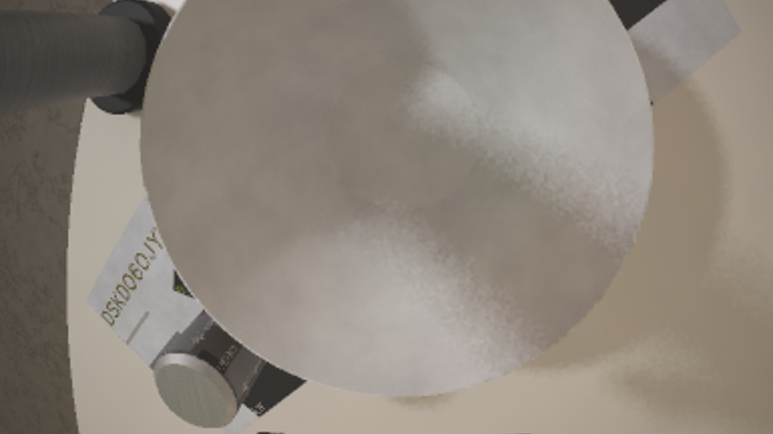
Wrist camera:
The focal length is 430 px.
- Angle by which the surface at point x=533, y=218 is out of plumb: 30 deg
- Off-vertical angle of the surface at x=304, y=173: 31 deg
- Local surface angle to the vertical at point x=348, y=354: 28 deg
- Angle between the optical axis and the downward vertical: 18 deg
